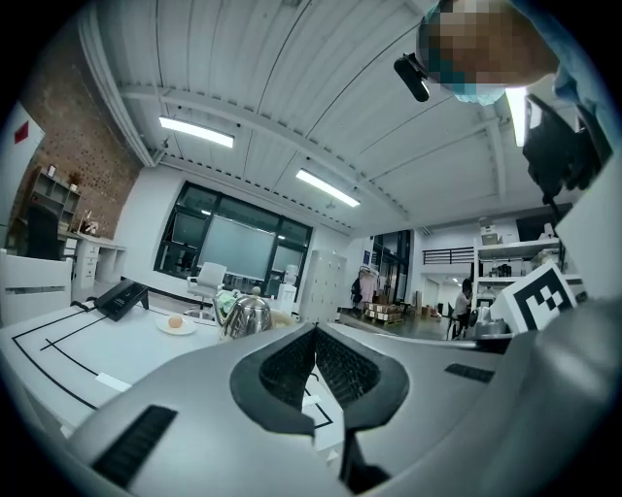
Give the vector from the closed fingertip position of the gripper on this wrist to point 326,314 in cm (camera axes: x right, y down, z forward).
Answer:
(29.6, 152.7, 333.9)

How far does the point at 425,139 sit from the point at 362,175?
43.11 inches

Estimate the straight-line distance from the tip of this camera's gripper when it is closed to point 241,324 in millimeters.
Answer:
296

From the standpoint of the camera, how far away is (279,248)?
380.7cm

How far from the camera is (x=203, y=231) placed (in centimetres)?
291.0

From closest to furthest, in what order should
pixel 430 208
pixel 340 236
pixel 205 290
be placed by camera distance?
pixel 205 290 < pixel 430 208 < pixel 340 236

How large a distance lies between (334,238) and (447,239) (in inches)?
256.52

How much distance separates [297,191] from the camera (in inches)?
125.42

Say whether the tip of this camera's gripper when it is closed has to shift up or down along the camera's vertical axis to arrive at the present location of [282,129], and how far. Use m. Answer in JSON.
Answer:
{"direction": "up", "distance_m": 1.615}

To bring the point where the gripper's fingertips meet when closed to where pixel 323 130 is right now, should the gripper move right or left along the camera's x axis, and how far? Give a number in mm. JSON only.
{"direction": "right", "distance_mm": 112}

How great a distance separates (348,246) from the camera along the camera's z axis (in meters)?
4.593

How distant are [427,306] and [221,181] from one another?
10.560 m

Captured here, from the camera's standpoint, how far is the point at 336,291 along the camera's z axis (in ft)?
11.989

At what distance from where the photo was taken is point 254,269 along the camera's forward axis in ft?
11.242

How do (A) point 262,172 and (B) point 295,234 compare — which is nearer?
(A) point 262,172

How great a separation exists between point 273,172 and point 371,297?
434.8cm

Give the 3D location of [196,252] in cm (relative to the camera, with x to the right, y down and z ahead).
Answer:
(-265.0, 5.7, 281.1)

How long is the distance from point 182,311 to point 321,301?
2895mm

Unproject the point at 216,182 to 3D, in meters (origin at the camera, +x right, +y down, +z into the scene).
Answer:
(-2.226, -1.544, 2.816)

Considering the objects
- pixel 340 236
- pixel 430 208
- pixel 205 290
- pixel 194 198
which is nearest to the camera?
pixel 205 290

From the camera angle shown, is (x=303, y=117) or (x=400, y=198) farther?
(x=400, y=198)

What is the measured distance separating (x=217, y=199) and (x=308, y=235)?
263.3 cm

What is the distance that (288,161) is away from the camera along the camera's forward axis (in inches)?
89.79

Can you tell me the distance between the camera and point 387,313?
127.57 inches

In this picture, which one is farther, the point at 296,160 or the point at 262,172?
the point at 262,172

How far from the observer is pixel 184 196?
2.732 m

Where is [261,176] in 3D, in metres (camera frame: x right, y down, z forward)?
(-1.099, -1.579, 2.821)
